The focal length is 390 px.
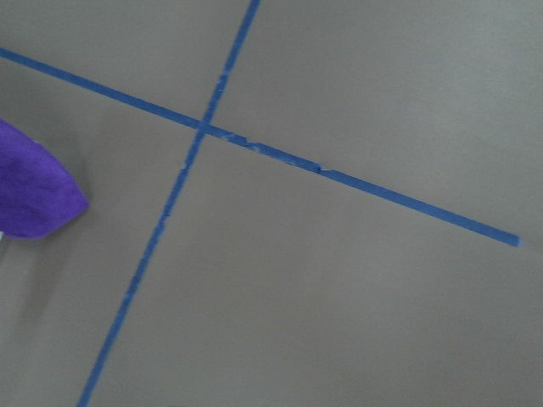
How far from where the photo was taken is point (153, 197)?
1.323ft

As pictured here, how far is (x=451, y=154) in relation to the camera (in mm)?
375

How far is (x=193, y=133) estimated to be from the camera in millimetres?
406

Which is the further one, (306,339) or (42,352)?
(42,352)

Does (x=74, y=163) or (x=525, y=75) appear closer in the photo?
(x=525, y=75)

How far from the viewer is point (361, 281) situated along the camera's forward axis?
371 mm

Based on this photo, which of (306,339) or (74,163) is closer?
(306,339)

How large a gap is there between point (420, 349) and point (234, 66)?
1.088ft

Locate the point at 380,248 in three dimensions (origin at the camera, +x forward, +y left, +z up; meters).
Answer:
(0.373, -0.102, -0.044)

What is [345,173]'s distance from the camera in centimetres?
38.4

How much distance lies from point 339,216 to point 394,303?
0.095 m

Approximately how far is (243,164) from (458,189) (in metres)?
0.208

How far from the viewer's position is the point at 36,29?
44.2cm

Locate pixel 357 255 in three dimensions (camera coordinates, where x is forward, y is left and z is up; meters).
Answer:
(0.374, -0.081, -0.051)

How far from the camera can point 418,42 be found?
391 millimetres

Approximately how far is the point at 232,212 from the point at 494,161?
256 millimetres

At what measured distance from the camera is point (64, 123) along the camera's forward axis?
42.4cm

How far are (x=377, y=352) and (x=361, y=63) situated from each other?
0.281 metres

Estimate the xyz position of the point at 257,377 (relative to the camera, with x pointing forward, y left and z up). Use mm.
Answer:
(372, 14, -167)

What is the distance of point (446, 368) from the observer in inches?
13.95

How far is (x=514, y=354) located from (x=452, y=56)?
0.286 meters
